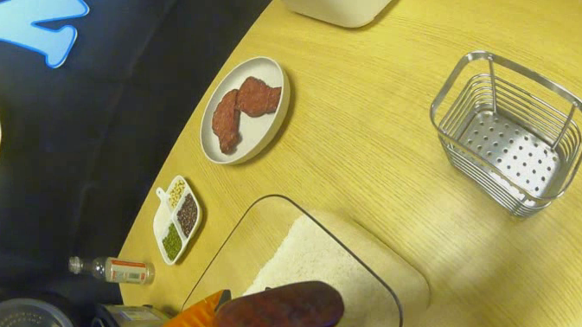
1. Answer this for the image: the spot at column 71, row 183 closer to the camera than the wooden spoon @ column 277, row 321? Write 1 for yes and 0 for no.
0
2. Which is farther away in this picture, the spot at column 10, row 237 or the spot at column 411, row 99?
the spot at column 10, row 237
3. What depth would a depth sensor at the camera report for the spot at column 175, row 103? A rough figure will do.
about 27 inches
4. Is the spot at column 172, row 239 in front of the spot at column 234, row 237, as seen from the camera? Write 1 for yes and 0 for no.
0
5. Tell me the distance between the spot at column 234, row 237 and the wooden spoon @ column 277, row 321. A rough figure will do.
about 13 inches
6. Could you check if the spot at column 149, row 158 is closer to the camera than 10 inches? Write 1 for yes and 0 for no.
0
